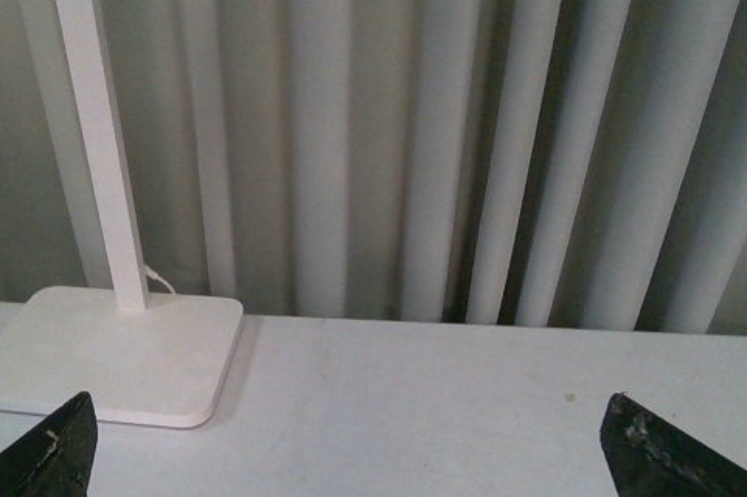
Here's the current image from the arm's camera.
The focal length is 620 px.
**Question:** In the approach direction, what's the distance between the fingertips and the slim white stem seen at <83, 90>? Reply in plain English.
**Answer:** The remaining forward travel before the fingers are even with the slim white stem seen at <83, 90> is 370 millimeters.

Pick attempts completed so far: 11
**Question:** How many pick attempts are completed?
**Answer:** 11 pick attempts.

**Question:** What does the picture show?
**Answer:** A white stand with a flat base sits on a pale tabletop in front of grey pleated curtains, with two dark gripper tips at the lower corners.

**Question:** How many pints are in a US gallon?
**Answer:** There are 8 US pints in a US gallon.

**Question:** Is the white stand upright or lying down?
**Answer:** Upright.

